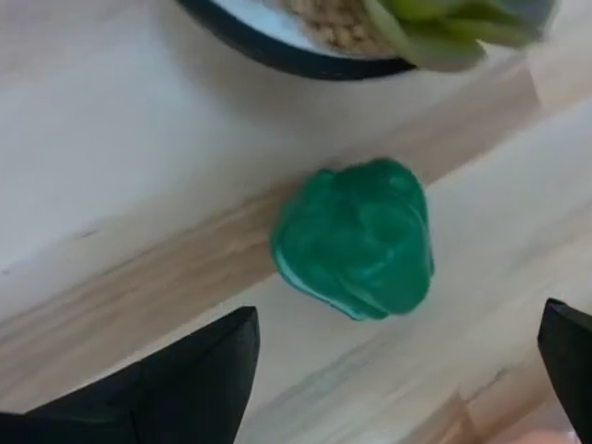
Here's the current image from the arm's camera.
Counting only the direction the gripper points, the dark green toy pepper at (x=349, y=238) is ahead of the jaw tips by 18 mm.
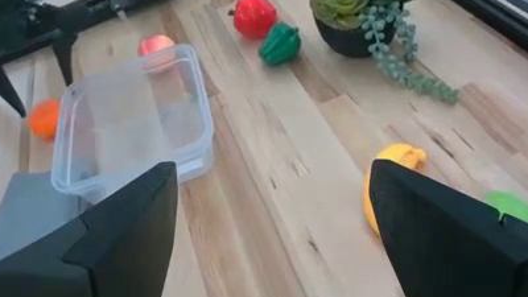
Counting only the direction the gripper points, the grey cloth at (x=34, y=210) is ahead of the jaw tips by 297 mm.
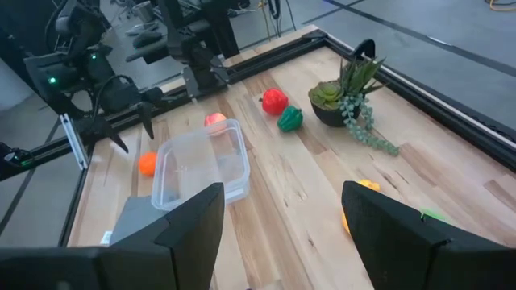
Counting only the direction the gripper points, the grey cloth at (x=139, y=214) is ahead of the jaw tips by 308 mm.
